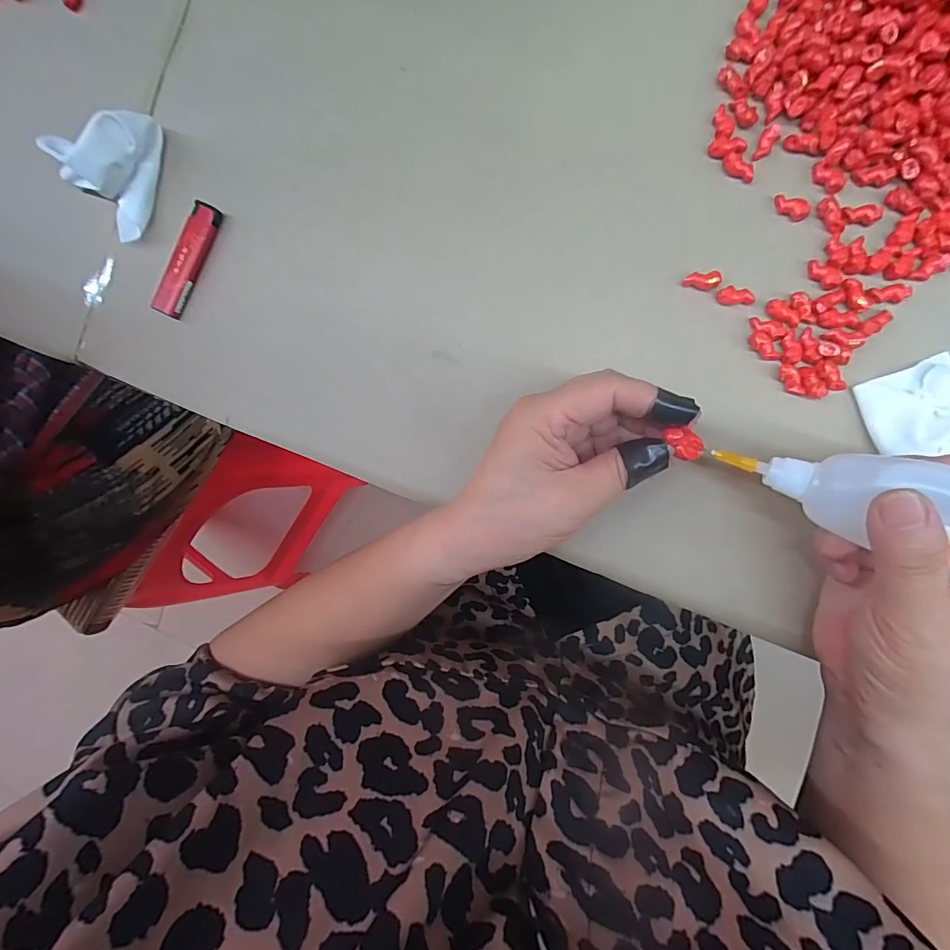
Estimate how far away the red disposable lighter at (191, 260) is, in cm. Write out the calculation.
Endpoints: (211, 205), (165, 315)
True span ≈ 7.7 cm
Apparent span = √((211 − 165)² + (315 − 205)²) = 119 px
Focal length ≈ 460 px
Distance from the camera = focal length × true span ÷ apparent span = 460 × 7.7 ÷ 119 = 29.8 cm
